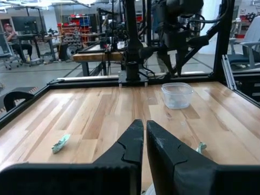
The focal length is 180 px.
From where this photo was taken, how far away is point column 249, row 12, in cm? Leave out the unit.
345.5

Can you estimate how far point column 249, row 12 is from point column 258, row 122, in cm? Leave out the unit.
405.2

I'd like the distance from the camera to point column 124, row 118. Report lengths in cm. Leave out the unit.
49.2

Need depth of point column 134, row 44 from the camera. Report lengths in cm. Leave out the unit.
69.0

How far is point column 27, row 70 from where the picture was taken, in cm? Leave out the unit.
411.4

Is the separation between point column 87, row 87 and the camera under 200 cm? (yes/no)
Yes

